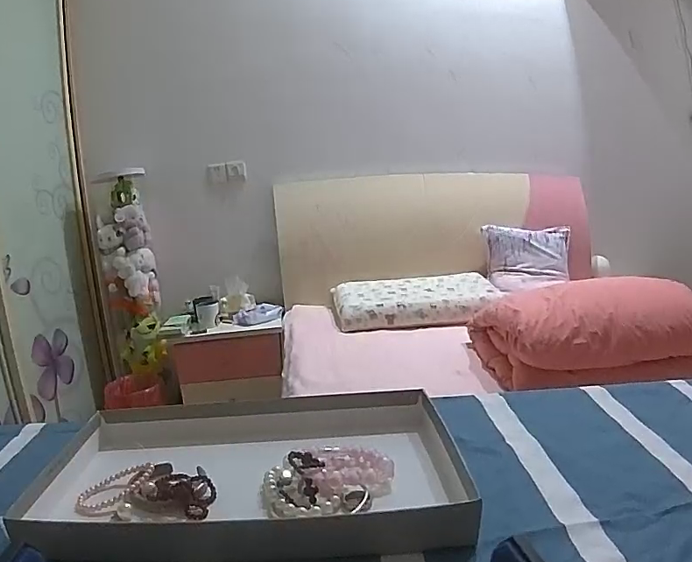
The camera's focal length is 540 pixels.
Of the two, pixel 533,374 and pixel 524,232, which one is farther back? pixel 524,232
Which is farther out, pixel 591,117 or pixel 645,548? pixel 591,117
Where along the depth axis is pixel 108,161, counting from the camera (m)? about 2.30 meters
